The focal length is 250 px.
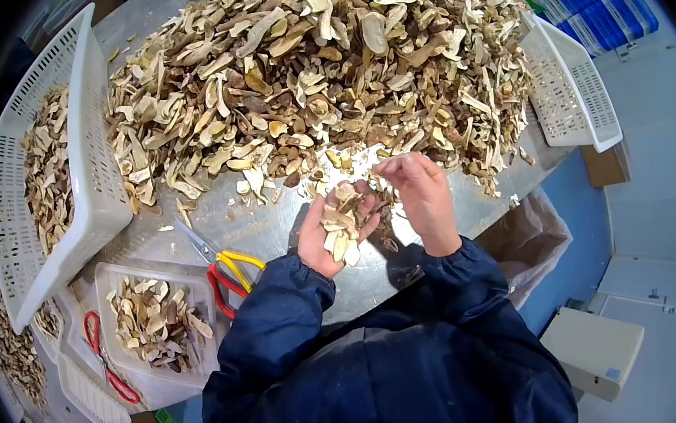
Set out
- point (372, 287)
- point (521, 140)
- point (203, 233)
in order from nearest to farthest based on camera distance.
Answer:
point (203, 233) → point (372, 287) → point (521, 140)

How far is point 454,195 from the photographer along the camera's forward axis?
450 mm

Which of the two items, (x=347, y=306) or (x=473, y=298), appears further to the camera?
(x=347, y=306)

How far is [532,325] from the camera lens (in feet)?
4.77

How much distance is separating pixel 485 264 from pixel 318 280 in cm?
22.6

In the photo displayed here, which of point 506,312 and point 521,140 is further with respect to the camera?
point 521,140

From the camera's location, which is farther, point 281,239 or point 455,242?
point 281,239

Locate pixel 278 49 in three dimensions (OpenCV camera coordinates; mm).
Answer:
(-76, -203, 261)

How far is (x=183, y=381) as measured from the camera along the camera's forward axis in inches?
12.60

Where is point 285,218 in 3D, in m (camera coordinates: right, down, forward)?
(-0.081, 0.010, 0.385)

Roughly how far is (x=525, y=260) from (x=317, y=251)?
80.1 cm

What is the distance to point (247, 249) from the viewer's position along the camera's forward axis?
0.37 meters

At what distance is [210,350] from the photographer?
34.1 cm

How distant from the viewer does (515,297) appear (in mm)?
499

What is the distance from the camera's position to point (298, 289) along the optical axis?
0.980ft

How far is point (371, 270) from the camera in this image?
40.5 cm

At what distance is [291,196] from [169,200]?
0.21m

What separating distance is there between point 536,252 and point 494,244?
0.18 metres

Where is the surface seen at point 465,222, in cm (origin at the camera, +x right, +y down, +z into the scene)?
(24.8, 1.9, 44.8)

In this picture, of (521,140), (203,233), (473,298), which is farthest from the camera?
(521,140)

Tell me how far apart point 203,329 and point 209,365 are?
8.8cm

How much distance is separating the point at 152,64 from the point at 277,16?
0.749 feet

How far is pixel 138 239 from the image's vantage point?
1.106 ft
